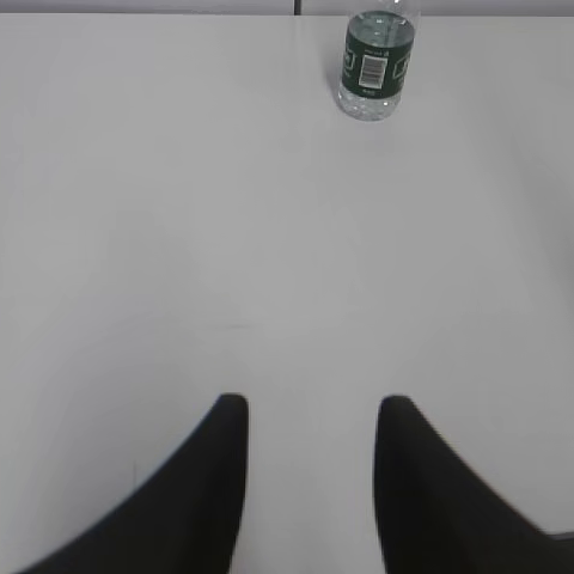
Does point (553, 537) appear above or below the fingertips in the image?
below
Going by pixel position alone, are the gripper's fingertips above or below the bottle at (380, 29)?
below
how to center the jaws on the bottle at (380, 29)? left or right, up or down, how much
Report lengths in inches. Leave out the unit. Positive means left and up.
(-2.2, 3.2)
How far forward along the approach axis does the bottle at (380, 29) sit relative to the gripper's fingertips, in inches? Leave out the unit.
17.2
